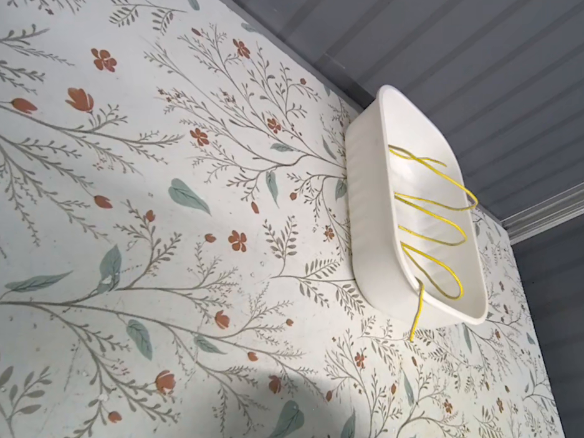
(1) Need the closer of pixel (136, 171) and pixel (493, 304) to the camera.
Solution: pixel (136, 171)
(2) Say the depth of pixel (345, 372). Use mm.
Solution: 335
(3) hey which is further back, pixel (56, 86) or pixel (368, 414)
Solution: pixel (368, 414)
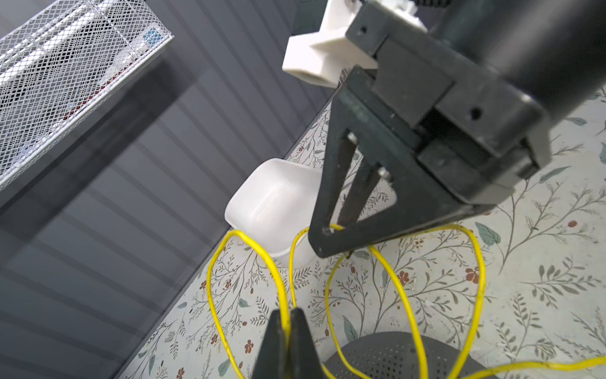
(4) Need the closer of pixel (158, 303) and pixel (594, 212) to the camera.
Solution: pixel (594, 212)
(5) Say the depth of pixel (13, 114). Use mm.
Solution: 300
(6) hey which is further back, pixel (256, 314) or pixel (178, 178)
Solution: pixel (178, 178)
